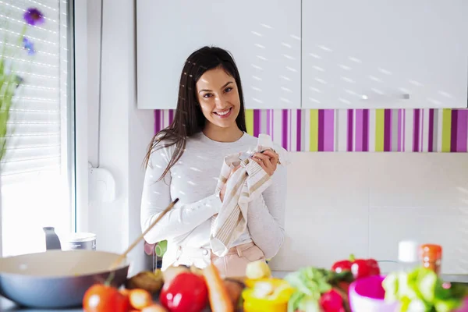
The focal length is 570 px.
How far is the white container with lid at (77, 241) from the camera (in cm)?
208.2
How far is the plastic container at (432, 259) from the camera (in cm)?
97.8
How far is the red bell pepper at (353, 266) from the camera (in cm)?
110.0
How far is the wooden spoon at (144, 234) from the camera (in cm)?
113.8
